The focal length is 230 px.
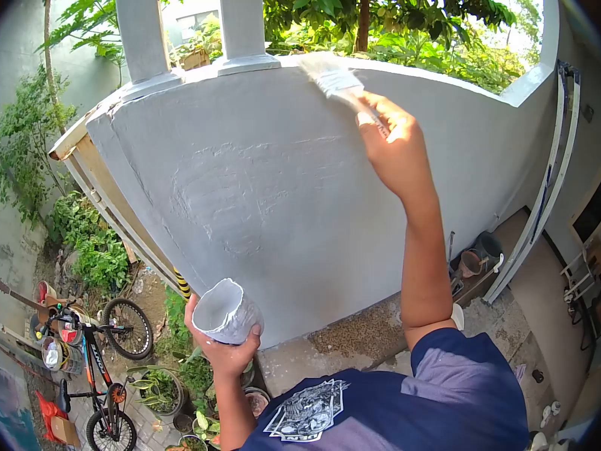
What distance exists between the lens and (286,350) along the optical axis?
53.98 inches

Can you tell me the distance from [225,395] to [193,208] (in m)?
0.351

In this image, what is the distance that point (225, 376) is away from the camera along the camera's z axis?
1.018ft

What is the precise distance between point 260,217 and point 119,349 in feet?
4.765

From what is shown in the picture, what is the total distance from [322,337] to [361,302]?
361 mm

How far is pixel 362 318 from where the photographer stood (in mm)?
1523

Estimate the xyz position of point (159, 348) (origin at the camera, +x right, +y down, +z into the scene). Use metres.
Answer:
(-1.055, 0.930, 1.322)

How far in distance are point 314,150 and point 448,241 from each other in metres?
1.200

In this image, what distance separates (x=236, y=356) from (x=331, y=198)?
41.2 centimetres

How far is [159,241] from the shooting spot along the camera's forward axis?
40.6cm

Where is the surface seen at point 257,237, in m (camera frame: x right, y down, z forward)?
(-0.103, 0.029, 0.547)

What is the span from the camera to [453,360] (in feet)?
0.646

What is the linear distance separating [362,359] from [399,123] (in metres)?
1.539

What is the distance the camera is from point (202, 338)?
11.85 inches

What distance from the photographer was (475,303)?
1520 mm

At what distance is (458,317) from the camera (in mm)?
1428

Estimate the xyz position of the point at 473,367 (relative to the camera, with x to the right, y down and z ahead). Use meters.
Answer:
(0.197, 0.157, 0.168)

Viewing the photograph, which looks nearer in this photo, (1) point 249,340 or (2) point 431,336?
(2) point 431,336

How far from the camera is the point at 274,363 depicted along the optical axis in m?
1.311
